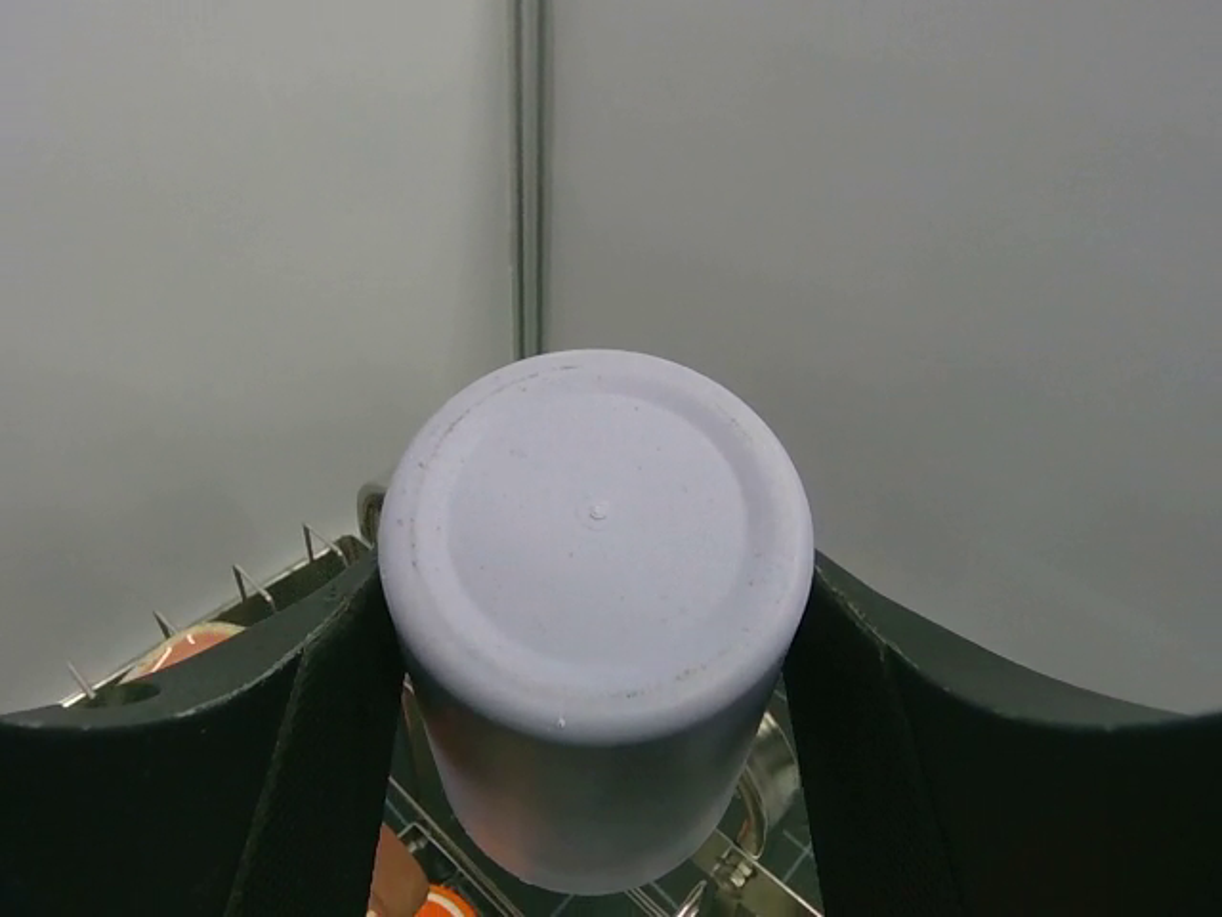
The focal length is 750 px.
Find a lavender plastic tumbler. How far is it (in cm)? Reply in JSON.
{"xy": [596, 554], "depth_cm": 10.4}
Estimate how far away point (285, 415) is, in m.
0.684
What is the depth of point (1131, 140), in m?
0.423
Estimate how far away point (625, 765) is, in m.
0.098
